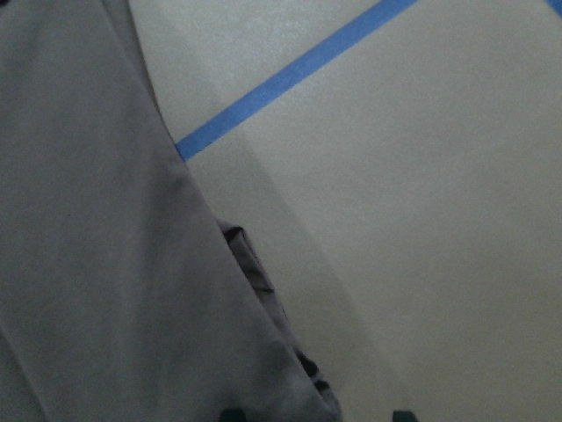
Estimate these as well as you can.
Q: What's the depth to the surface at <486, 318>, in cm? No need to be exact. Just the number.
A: 15
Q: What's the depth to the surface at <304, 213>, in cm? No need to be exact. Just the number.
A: 17
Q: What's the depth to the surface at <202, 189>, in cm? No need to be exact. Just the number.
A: 18
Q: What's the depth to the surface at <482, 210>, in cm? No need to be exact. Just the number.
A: 16
